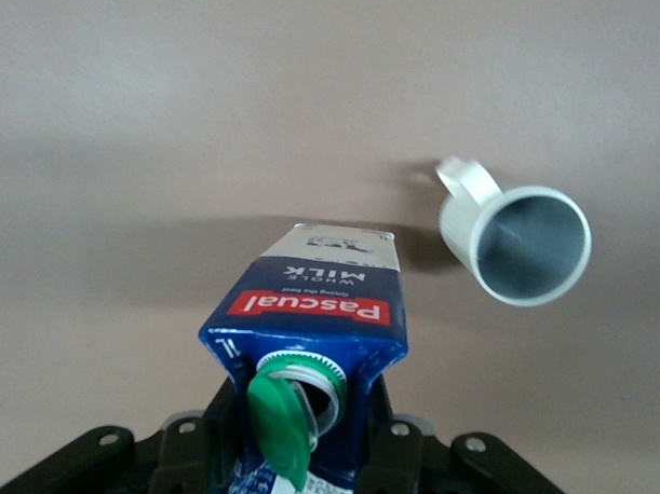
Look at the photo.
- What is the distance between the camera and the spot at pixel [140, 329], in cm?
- 40.5 centimetres
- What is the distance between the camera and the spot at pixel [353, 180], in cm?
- 36.6 centimetres
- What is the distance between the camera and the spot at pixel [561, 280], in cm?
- 29.4 centimetres
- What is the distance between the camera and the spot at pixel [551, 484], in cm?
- 9.3 centimetres
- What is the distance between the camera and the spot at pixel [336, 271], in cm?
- 16.6 centimetres
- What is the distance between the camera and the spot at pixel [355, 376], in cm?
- 12.0 centimetres
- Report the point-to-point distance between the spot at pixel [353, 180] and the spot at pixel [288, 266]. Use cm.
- 21.2 centimetres
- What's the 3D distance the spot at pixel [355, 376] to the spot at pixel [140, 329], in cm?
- 34.6 centimetres
